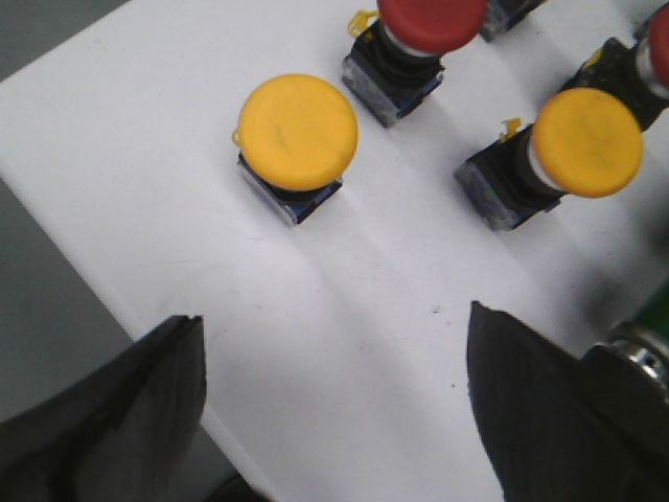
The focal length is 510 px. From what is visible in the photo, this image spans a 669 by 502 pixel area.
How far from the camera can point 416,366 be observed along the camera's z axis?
22.8cm

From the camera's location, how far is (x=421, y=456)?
0.728 feet

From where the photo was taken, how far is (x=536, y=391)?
0.091 m

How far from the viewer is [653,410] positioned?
2.95 inches

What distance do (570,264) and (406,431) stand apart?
11.0 centimetres

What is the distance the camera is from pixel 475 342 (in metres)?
0.121

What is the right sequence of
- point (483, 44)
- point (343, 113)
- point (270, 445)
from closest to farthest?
point (343, 113) → point (270, 445) → point (483, 44)

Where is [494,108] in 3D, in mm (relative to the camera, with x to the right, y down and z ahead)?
(78, -58, 252)

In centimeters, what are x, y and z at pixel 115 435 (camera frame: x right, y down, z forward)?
(-3.1, 3.0, 7.4)

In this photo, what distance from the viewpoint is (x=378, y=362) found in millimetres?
226

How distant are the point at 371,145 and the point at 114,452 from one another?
0.188m

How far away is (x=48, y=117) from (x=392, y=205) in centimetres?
15.5

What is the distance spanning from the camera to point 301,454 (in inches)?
8.49

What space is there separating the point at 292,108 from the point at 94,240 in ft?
0.370

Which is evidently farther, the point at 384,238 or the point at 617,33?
the point at 617,33

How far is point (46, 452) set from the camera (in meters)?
0.063

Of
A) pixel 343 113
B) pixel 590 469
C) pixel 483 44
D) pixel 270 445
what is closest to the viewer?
pixel 590 469

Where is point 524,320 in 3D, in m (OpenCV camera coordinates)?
(0.087, 0.043, 0.237)

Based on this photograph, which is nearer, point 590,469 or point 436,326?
point 590,469

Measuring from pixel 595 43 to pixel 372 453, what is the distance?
8.94 inches

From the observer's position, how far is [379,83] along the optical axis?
0.709 ft

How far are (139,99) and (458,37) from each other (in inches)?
5.53

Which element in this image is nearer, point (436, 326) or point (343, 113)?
point (343, 113)
